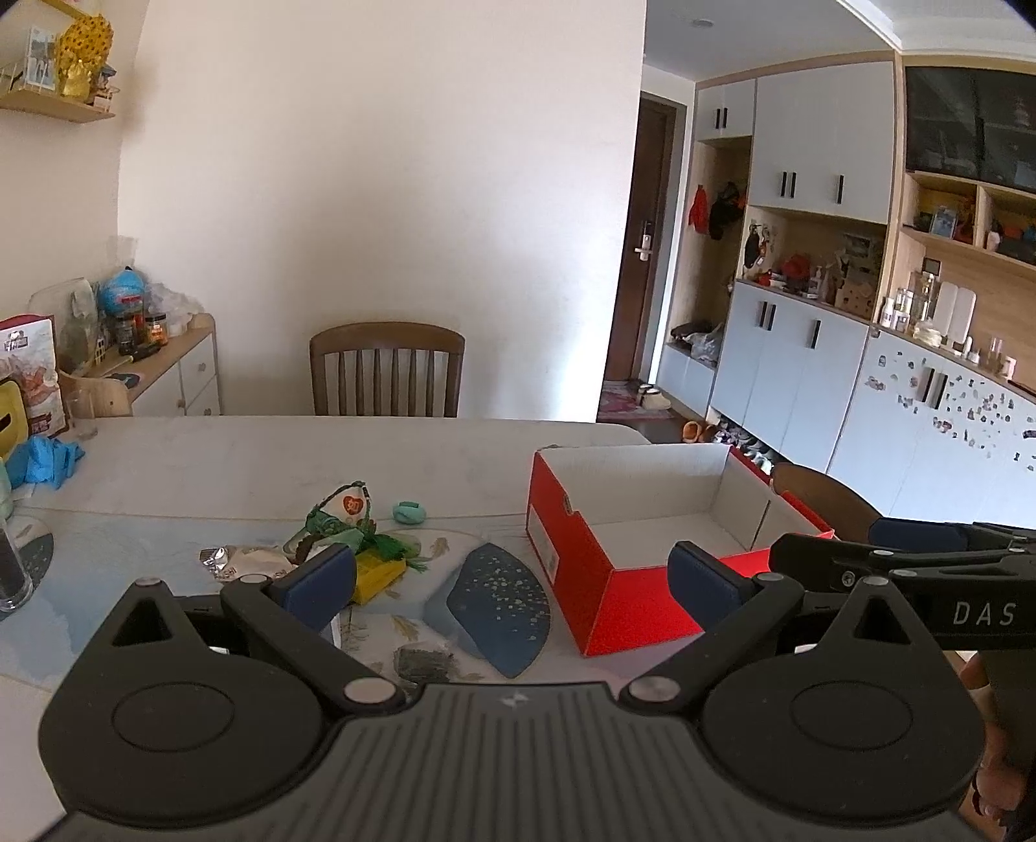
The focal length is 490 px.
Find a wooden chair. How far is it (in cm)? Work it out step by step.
Position in the image: (387, 371)
Edge pixels: (310, 368), (461, 370)
Apparent span = sqrt((461 - 310)^2 + (370 - 368)^2) = 151 px
Actual span: about 44.1 cm
Depth = focal length * actual span / apparent span = 490 * 44.1 / 151 = 143.1 cm
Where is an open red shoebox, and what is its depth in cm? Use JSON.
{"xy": [609, 583], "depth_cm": 36.2}
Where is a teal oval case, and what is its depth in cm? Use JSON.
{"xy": [410, 512], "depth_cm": 55.6}
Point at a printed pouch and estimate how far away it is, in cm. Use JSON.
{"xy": [347, 502], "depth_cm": 47.6}
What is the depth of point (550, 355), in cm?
158.9
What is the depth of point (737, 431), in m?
2.62
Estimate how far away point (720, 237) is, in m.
2.94
